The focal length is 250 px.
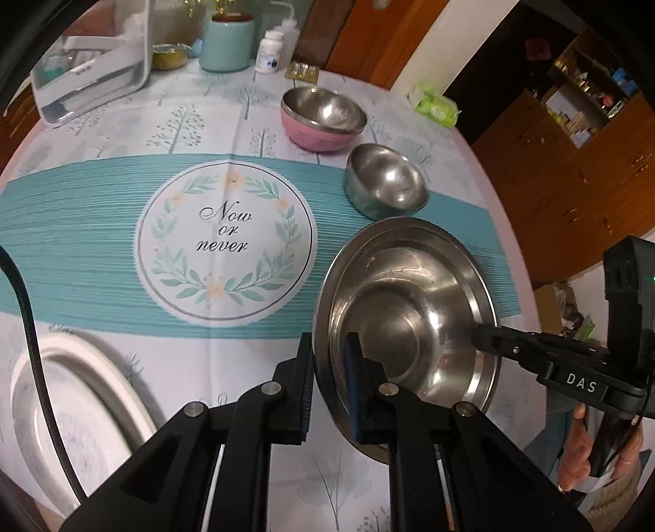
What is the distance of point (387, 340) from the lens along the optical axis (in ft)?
0.567

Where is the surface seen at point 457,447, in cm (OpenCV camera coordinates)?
(4.0, 5.1, 5.5)

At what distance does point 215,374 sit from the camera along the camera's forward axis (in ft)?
0.638

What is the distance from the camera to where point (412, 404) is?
70 millimetres

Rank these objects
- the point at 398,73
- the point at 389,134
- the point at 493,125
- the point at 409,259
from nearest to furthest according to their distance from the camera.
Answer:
the point at 409,259
the point at 389,134
the point at 398,73
the point at 493,125

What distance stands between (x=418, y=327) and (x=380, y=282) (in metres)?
0.049

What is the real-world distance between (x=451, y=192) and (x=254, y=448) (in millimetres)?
494

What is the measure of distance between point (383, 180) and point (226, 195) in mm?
197

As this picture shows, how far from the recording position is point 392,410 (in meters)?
0.071

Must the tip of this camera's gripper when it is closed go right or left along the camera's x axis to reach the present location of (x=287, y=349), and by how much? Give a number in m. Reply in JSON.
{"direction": "left", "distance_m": 0.035}

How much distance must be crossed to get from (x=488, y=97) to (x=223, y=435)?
2436 millimetres

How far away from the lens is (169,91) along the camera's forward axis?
0.981 feet

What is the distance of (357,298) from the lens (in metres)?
0.165

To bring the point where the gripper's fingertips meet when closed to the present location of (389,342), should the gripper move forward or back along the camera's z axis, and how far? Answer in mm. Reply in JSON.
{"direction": "forward", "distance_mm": 42}

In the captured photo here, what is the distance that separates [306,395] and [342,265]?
0.066 metres

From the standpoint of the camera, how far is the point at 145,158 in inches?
9.51

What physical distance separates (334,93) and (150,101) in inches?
12.80

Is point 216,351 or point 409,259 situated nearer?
point 409,259

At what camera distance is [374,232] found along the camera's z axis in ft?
0.459

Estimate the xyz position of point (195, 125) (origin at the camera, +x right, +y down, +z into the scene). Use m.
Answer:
(-0.193, -0.227, 0.287)

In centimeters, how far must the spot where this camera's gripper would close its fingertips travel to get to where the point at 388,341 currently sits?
6.3

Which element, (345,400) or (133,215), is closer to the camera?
(345,400)

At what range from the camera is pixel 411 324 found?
0.182 meters

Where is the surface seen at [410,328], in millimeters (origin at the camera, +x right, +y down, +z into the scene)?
(65, 39, 182)

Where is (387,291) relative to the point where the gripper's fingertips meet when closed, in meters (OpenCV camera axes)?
(0.044, -0.025, 0.048)

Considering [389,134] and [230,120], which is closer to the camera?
[230,120]

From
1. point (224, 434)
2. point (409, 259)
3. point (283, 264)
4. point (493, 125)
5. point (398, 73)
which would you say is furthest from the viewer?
point (493, 125)
